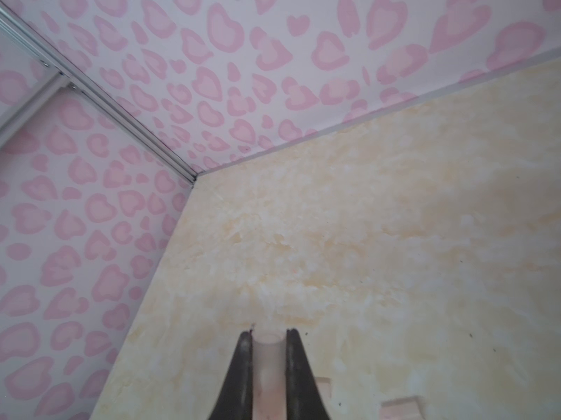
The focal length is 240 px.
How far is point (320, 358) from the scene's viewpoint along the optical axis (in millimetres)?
294

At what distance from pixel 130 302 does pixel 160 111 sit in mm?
494

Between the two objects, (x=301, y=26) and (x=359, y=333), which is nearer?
(x=359, y=333)

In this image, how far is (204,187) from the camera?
0.688m

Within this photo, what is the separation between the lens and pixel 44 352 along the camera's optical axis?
47.6 cm

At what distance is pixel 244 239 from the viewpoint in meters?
0.478

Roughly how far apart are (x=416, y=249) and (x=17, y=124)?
0.749 meters

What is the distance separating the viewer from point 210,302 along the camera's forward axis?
1.439 feet

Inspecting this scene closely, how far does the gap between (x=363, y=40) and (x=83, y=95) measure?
658 millimetres

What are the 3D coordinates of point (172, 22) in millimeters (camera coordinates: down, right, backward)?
(-325, -201, -425)

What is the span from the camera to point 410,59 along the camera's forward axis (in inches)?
15.71

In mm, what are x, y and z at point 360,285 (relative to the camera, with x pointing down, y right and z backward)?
(92, 103, -312)

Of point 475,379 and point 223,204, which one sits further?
point 223,204

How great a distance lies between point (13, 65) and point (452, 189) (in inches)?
33.82

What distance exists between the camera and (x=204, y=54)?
461 mm

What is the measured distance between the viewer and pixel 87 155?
0.574 meters

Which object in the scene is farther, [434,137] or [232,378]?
[434,137]

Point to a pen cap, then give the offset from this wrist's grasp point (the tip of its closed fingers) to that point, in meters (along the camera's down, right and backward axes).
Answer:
(269, 366), offset (0.004, 0.002, 0.007)
